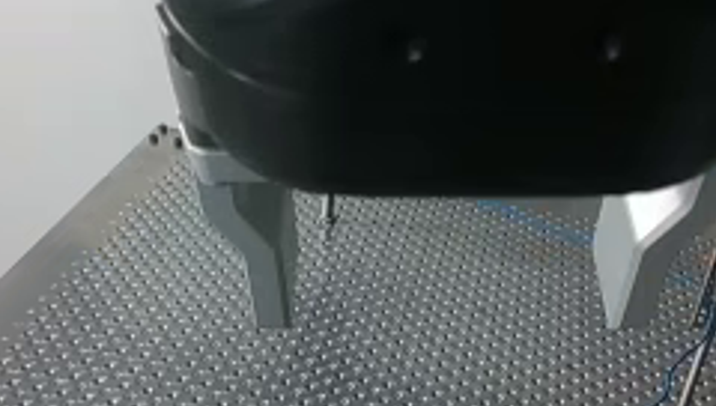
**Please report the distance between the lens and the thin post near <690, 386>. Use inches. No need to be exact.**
26 inches

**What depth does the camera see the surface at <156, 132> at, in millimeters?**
1105 millimeters

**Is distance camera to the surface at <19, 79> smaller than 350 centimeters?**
yes

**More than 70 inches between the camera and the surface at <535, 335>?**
no

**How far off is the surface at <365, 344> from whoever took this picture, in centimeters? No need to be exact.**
77 centimeters

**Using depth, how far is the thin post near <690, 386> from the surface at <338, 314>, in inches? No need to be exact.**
12 inches

